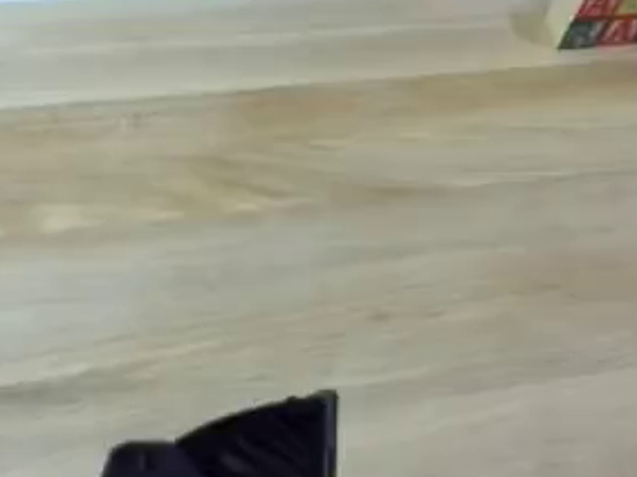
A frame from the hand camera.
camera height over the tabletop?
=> The camera is at 43.2 centimetres.
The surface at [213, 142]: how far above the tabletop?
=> It's 0.0 centimetres up.
